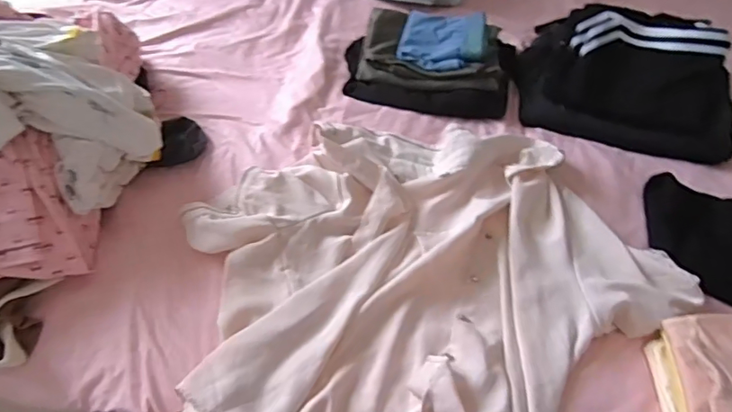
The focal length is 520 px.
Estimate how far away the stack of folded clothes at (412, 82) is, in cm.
90.9
